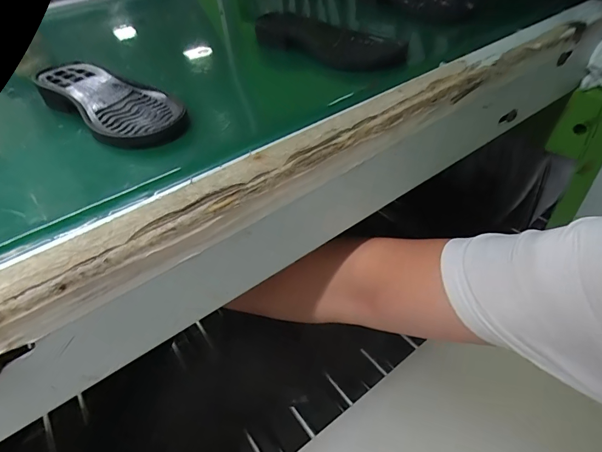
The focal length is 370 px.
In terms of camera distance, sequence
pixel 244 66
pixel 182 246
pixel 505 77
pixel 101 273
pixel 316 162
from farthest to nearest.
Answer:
pixel 244 66 > pixel 505 77 > pixel 316 162 > pixel 182 246 > pixel 101 273

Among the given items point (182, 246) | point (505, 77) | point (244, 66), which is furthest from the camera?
point (244, 66)

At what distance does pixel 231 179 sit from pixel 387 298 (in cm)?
18.1

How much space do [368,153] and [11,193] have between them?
252 mm

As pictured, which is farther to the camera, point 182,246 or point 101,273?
point 182,246

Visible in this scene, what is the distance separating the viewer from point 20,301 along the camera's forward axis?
0.179 metres

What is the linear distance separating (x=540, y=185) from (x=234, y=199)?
1.786 feet

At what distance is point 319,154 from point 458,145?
6.74 inches

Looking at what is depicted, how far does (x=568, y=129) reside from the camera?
18.54 inches

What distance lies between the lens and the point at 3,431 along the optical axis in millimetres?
206

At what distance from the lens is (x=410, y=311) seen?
33.0cm

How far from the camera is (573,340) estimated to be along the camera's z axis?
239 mm

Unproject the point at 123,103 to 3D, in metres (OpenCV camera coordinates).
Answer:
(-0.165, -0.113, 0.346)

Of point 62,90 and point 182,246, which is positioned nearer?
point 182,246

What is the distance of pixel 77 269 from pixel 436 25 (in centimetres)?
50.8

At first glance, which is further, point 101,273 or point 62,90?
point 62,90

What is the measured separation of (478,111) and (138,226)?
0.991 ft

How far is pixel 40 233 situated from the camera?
224 mm

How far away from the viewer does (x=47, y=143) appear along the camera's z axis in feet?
1.025

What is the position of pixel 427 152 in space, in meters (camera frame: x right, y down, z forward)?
(0.112, -0.065, 0.332)

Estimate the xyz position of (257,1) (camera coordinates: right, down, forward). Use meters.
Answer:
(-0.107, -0.550, 0.915)

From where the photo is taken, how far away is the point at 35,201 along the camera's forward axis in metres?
0.250

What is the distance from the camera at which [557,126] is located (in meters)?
0.472
